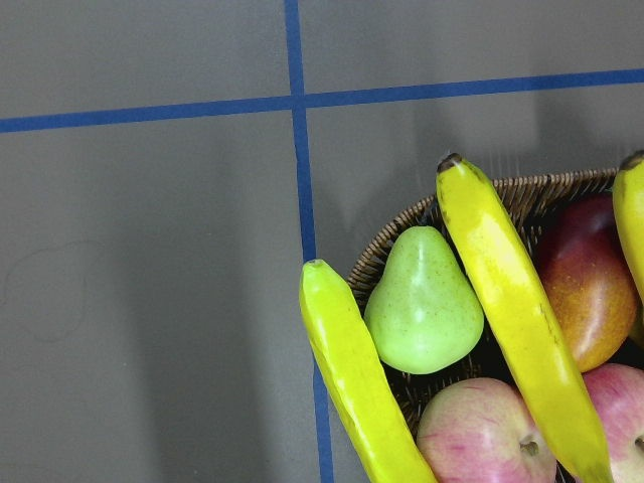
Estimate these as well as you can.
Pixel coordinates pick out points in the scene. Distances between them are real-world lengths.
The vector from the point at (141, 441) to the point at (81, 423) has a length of 0.05 metres.
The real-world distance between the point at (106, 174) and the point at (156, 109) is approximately 0.06 metres.
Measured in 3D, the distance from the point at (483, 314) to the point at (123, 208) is 0.26 metres.
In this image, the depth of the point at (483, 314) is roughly 0.29 metres.
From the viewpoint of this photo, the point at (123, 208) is 0.34 metres away.
